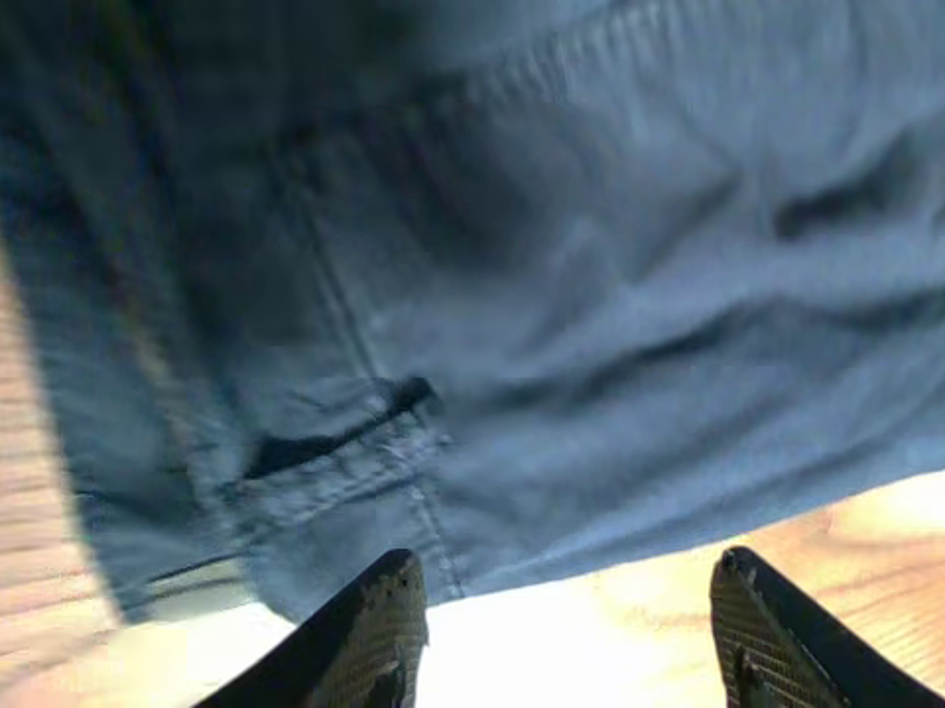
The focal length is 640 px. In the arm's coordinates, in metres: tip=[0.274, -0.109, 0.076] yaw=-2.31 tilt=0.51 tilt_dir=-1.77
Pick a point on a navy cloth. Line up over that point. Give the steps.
Navy cloth: at (532, 284)
Going straight down, the gripper lands at: (425, 419)
Error right in the image ≈ 0.031 m
Error up in the image ≈ 0.036 m
Image right, in the arm's axes = (cos(yaw), sin(yaw)) = (cos(-2.31), sin(-2.31)) = (-0.674, -0.739)
Image up, in the arm's axes = (-sin(yaw), cos(yaw)) = (0.739, -0.674)
Move = error right × image right + error up × image up = 0.031 × (-0.674, -0.739) + 0.036 × (0.739, -0.674) = (0.006, -0.047) m
Target = tip + move = (0.274, -0.109) + (0.006, -0.047) = (0.280, -0.156) m
Length of the move = √(0.006² + (-0.047)²) = 0.047 m
Already lined up (within 0.02 m)? 0.047 ≥ 0.02, so no
